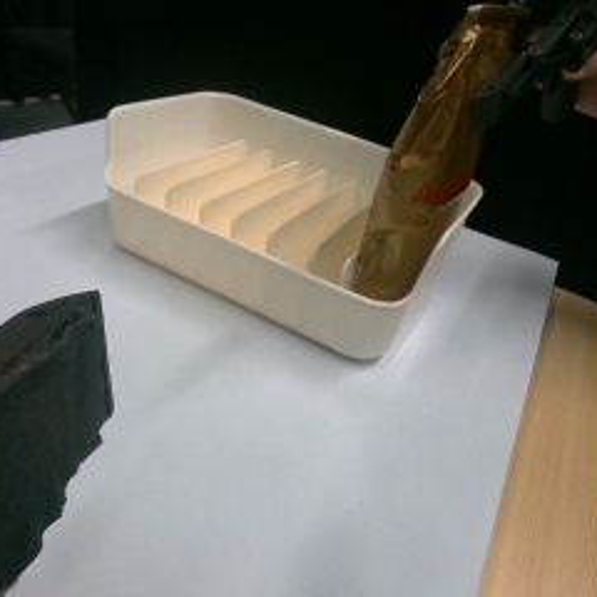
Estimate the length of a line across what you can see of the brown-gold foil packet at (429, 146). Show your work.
True size ≈ 4.5 cm
Endpoints: (399, 136), (474, 162)
Size in the image = √((474 − 399)² + (162 − 136)²) = 79 px
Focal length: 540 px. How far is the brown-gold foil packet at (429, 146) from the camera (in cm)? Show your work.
Depth = focal length × true size / size in the image = 540 × 4.5 / 79 = 30.8 cm
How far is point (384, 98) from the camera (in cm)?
96.6
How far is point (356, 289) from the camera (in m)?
0.323
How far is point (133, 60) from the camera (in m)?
1.337
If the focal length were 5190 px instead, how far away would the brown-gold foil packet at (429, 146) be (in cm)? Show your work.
Depth = focal length × true size / size in the image = 5190 × 4.5 / 79 = 295.6 cm
